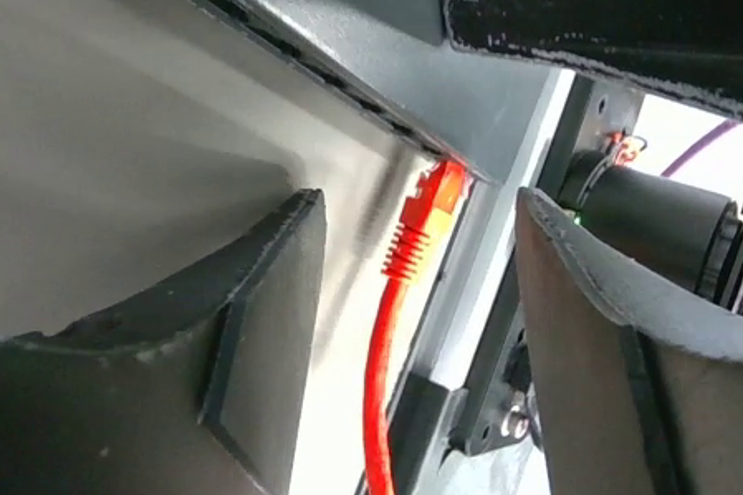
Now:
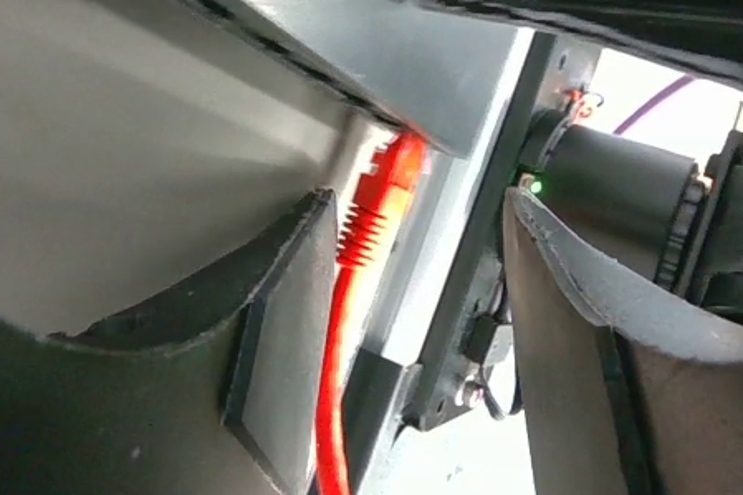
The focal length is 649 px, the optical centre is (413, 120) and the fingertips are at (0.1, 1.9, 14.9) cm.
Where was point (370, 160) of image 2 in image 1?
[415, 186]
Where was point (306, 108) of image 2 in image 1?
[362, 139]
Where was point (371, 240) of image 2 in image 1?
[416, 256]
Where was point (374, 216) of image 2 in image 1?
[418, 233]
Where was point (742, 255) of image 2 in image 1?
out of view
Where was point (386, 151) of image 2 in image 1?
[429, 177]
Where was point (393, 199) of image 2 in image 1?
[434, 219]
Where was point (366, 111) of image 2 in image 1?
[413, 142]
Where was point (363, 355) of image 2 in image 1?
[412, 379]
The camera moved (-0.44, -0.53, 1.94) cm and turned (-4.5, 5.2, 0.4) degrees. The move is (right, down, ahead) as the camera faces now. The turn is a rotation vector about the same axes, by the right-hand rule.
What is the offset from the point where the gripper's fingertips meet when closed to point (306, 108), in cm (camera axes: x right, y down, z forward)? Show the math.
In image 1: (362, 139)
Lens distortion: small
With the camera's turn undone = (362, 139) rotated by (4.5, -5.2, -0.4) degrees = (302, 88)
Disparity in y = 88 - 108 = -20 px
Pixels from centre = 88 - 120 = -32 px
Depth = (focal length * move down - pixels from centre * move ahead) / disparity = (649 * (-0.53) - (-32) * 1.94) / (-20) = (-343.97 - (-62.08)) / (-20) = -281.89 / (-20) = 14.1 cm
Right of the camera = (x - centre x) * depth / focal length = (306 - 413) * 14.1 / 649 = -2.3 cm
Down from the camera = (y - centre y) * depth / focal length = (108 - 120) * 14.1 / 649 = -0.3 cm
Offset = (right, down, depth) - fingertips = (-2.3, -0.3, 14.1) - (0.1, 1.9, 14.9) = (-2.4, -2.2, -0.8) cm
Would the fingertips close on that exact spot? no
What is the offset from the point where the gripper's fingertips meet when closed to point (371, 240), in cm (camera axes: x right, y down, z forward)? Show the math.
In image 1: (416, 256)
Lens distortion: small
With the camera's turn undone = (416, 256) rotated by (4.5, -5.2, -0.4) degrees = (358, 204)
Disparity in y = 204 - 240 = -36 px
Pixels from centre = 204 - 120 = 84 px
Depth = (focal length * move down - pixels from centre * move ahead) / disparity = (649 * (-0.53) - 84 * 1.94) / (-36) = (-343.97 - 162.96) / (-36) = -506.93 / (-36) = 14.1 cm
Right of the camera = (x - centre x) * depth / focal length = (371 - 413) * 14.1 / 649 = -0.9 cm
Down from the camera = (y - centre y) * depth / focal length = (240 - 120) * 14.1 / 649 = 2.6 cm
Offset = (right, down, depth) - fingertips = (-0.9, 2.6, 14.1) - (0.1, 1.9, 14.9) = (-1.0, 0.7, -0.8) cm
Would the fingertips close on that exact spot? yes
